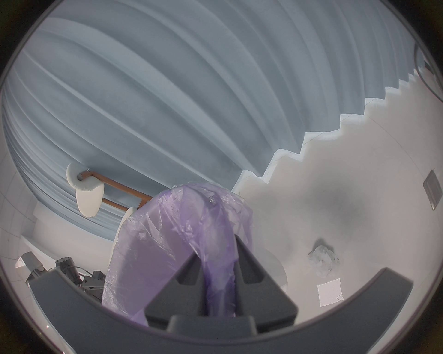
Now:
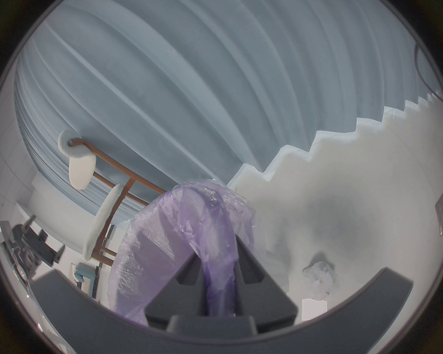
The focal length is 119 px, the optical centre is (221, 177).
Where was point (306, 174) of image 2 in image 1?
[299, 173]
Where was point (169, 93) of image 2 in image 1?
[169, 120]
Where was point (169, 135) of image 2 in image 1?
[176, 157]
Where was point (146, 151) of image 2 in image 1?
[154, 172]
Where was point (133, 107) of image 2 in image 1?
[138, 136]
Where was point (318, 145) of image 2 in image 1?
[308, 145]
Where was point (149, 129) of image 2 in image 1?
[153, 152]
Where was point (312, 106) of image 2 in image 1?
[298, 114]
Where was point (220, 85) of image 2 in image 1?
[216, 110]
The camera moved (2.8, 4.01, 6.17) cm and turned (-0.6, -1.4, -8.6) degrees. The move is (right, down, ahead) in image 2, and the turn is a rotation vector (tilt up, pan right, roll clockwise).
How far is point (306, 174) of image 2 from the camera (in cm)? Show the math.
In image 1: (299, 173)
Lens distortion: too large to triangulate
Estimated depth: about 37.6 cm
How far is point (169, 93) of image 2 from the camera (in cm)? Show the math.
In image 1: (169, 120)
Lens distortion: too large to triangulate
Estimated depth: about 32.7 cm
